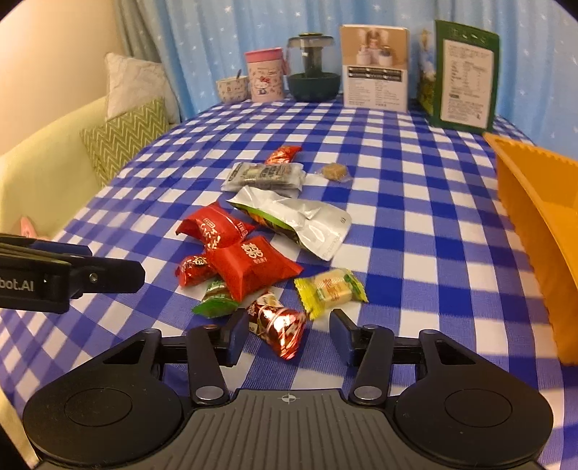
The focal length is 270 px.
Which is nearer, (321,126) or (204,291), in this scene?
(204,291)

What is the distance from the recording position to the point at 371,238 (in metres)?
0.221

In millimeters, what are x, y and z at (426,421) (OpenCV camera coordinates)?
(29, 37, 44)

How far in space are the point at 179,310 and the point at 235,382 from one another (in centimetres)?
7.4

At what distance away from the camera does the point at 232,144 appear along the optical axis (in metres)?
0.398

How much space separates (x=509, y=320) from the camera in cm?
14.4

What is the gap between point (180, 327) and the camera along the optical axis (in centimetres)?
17.8

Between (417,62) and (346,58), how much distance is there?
0.507 ft

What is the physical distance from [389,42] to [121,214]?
0.543 m

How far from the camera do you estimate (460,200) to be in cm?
24.4

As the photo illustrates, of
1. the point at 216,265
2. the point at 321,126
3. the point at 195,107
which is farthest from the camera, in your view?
the point at 195,107

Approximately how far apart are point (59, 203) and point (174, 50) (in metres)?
0.904

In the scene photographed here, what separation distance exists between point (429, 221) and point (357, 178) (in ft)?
0.320

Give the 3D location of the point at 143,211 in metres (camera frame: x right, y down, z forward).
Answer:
(-0.177, -0.047, 0.294)

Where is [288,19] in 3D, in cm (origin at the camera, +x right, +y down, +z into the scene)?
(0.1, -76.3, 65.4)

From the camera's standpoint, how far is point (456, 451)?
0.033 metres

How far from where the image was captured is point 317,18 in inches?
24.38

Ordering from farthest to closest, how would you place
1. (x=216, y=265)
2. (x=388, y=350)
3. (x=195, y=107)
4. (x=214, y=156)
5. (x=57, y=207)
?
(x=195, y=107) > (x=57, y=207) > (x=214, y=156) > (x=216, y=265) > (x=388, y=350)

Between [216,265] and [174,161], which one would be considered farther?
[174,161]

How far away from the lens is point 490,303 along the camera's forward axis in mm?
157

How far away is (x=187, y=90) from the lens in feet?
3.653

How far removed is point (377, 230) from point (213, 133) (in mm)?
364

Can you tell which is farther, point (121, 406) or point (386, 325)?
point (386, 325)
